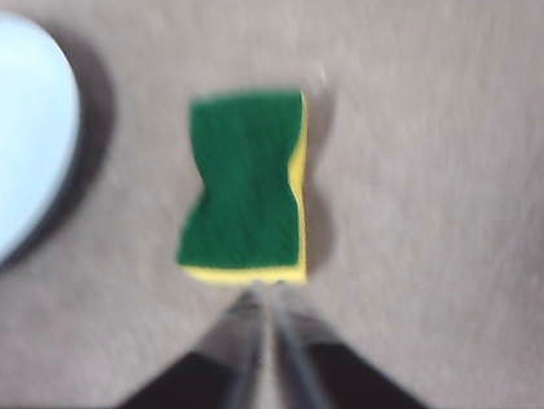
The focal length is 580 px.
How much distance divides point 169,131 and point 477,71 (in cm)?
18.7

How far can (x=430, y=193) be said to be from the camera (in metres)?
0.305

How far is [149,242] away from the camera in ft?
1.140

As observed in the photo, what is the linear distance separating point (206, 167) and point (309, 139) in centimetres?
6.3

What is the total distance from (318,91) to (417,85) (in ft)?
0.186

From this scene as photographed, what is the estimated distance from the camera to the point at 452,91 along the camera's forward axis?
31.8cm

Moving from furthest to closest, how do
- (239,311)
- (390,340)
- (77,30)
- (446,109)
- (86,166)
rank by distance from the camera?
1. (77,30)
2. (86,166)
3. (446,109)
4. (390,340)
5. (239,311)

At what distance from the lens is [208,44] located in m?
0.377

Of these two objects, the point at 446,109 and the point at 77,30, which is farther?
the point at 77,30

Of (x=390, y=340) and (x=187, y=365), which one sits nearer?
(x=187, y=365)

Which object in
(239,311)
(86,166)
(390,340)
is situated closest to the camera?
(239,311)

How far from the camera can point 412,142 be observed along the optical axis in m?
0.316

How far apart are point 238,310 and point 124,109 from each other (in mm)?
297

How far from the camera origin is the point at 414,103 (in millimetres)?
322

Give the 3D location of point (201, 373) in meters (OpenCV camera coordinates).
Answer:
(-0.011, 0.026, 0.090)

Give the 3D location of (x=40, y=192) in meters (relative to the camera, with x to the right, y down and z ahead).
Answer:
(-0.148, -0.008, 0.372)

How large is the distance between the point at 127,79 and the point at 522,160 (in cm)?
25.1

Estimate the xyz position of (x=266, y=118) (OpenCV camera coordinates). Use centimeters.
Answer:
(-0.3, -4.5, 30.5)

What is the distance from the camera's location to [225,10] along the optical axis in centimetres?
38.1

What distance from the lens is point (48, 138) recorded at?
384 mm

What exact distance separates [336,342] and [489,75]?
255mm

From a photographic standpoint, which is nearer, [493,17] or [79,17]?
[493,17]

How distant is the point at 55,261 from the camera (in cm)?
36.3
